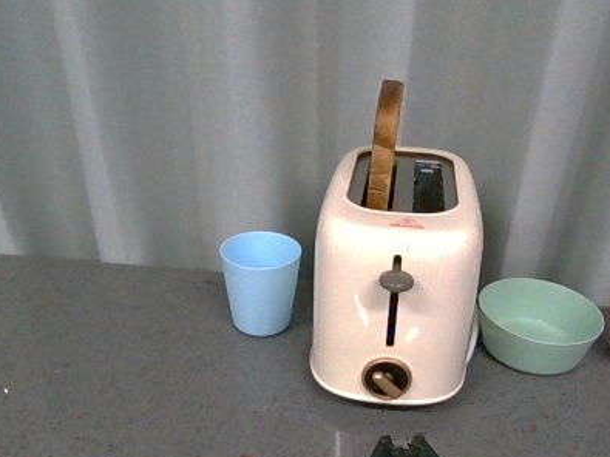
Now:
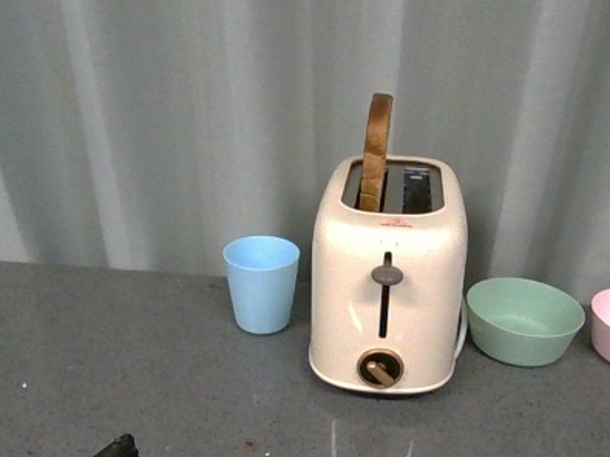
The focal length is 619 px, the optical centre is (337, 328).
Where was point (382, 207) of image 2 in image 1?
[390, 203]
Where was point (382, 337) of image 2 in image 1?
[389, 345]
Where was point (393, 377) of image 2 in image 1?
[400, 388]
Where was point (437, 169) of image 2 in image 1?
[450, 162]
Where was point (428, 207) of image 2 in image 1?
[440, 205]
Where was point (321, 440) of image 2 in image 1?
[323, 455]
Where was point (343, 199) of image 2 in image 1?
[349, 195]
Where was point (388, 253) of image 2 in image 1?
[397, 257]
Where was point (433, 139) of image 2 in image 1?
[445, 131]
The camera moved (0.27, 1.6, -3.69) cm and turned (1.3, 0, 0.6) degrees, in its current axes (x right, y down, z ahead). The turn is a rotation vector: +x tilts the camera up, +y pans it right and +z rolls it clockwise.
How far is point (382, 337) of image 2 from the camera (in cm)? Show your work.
In image 1: (389, 345)
Lens distortion: small
Corrected for the turn = (389, 345) rotated by (-1.3, 0, -0.6) degrees = (389, 359)
Parallax in y = 359 - 337 = 22 px
Pixels from centre = 359 - 328 = 31 px
Depth = (focal length · move down - pixels from centre · move ahead) / parallax = (619 · 1.6 - 31 · (-3.69)) / 22 = (990.4 - (-114.39)) / 22 = 1104.79 / 22 = 50.2 cm
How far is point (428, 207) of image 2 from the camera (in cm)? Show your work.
In image 1: (440, 205)
Lens distortion: small
Corrected for the turn = (440, 205) rotated by (-1.3, 0, -0.6) degrees = (438, 218)
Parallax in y = 218 - 207 = 11 px
Pixels from centre = 218 - 328 = -110 px
Depth = (focal length · move down - pixels from centre · move ahead) / parallax = (619 · 1.6 - (-110) · (-3.69)) / 11 = (990.4 - 405.9) / 11 = 584.5 / 11 = 53.1 cm
